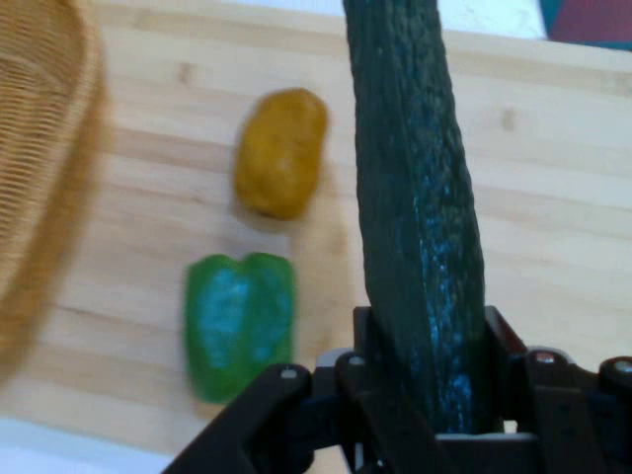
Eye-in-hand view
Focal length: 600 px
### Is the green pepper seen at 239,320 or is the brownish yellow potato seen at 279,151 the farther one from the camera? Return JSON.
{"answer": "brownish yellow potato"}

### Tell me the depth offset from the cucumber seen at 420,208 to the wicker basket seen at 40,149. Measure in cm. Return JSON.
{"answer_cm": 28.0}

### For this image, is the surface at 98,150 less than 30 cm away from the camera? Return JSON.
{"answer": false}

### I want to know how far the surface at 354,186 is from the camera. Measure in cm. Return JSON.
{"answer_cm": 42.0}

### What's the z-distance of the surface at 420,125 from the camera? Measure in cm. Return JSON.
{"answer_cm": 16.3}

